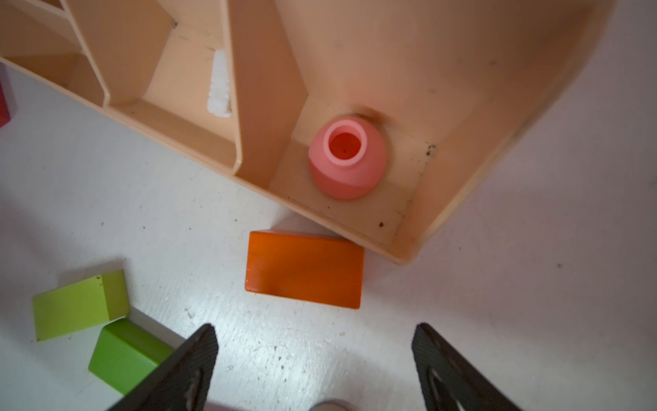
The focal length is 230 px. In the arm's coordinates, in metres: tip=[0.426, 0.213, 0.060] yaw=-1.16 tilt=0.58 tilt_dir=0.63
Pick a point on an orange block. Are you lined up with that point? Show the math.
Orange block: pixel (305, 268)
Spot straight below the gripper: (331, 301)
Offset right in the image ≈ -0.011 m
Offset up in the image ≈ 0.023 m
Image right, in the arm's axes = (cos(yaw), sin(yaw)) = (cos(-1.16), sin(-1.16)) = (0.399, -0.917)
Image up, in the arm's axes = (-sin(yaw), cos(yaw)) = (0.917, 0.399)
Move = offset right × image right + offset up × image up = -0.011 × (0.399, -0.917) + 0.023 × (0.917, 0.399) = (0.017, 0.019) m
New position = tip + move = (0.426, 0.213) + (0.017, 0.019) = (0.443, 0.232) m
Length of the move = √(0.017² + 0.019²) = 0.025 m
Lined up (within 0.02 m)? 0.025 ≥ 0.02, so no
